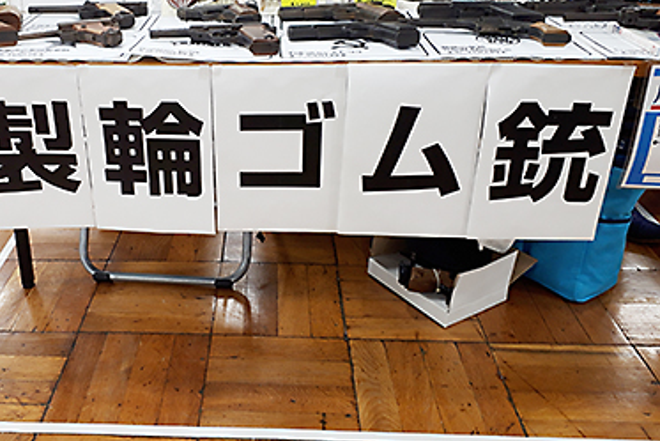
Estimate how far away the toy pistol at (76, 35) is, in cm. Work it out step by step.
Edge pixels: (19, 33), (122, 39)
Physical size: about 17.7 cm
Apparent size = sqrt((122 - 19)^2 + (39 - 33)^2) = 103 px
Focal length: about 690 px
Depth = focal length * physical size / apparent size = 690 * 17.7 / 103 = 118.6 cm
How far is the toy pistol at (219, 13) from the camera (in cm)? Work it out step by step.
Edge pixels: (176, 11), (259, 11)
Physical size: about 16.3 cm
Apparent size = 259 - 176 = 83 px
Depth = focal length * physical size / apparent size = 690 * 16.3 / 83 = 135.5 cm
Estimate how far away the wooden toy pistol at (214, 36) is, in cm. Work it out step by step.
Edge pixels: (151, 38), (279, 38)
Physical size: about 21.2 cm
Apparent size = 279 - 151 = 128 px
Depth = focal length * physical size / apparent size = 690 * 21.2 / 128 = 114.3 cm
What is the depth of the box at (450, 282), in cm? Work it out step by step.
Edge pixels: (368, 261), (534, 264)
Physical size: about 41.2 cm
Apparent size = sqrt((534 - 368)^2 + (264 - 261)^2) = 166 px
Depth = focal length * physical size / apparent size = 690 * 41.2 / 166 = 171.3 cm
